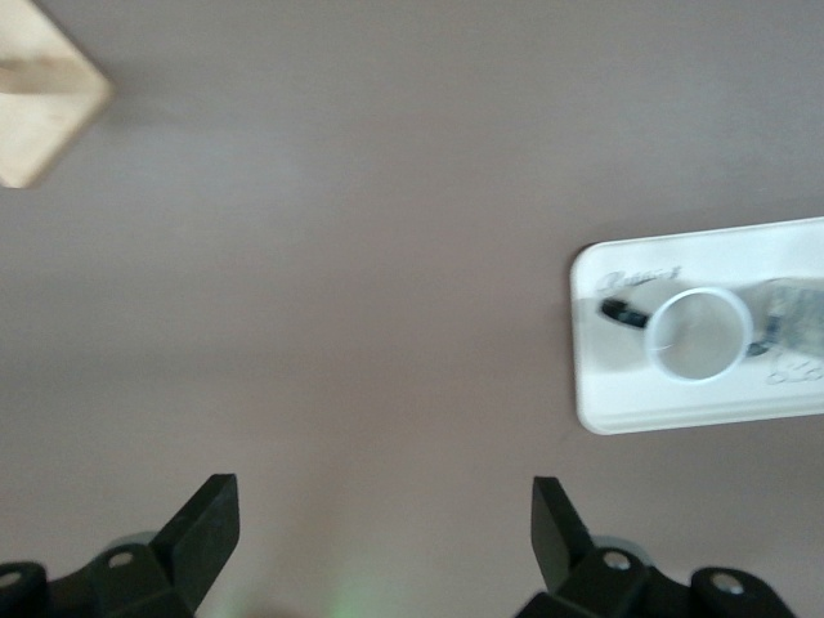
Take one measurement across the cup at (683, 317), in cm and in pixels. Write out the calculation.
Real span ≈ 11.9 cm
Opposite edges: (648, 282), (732, 368)
Span in pixels = sqrt((732 - 648)^2 + (368 - 282)^2) = 120 px
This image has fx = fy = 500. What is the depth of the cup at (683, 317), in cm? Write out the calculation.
Distance = focal length * real span / span in pixels = 500 * 11.9 / 120 = 49.6 cm
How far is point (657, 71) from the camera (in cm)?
49.5
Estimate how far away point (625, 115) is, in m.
0.51
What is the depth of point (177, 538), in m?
0.12
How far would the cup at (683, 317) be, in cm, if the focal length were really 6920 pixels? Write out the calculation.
Distance = focal length * real span / span in pixels = 6920 * 11.9 / 120 = 686.2 cm
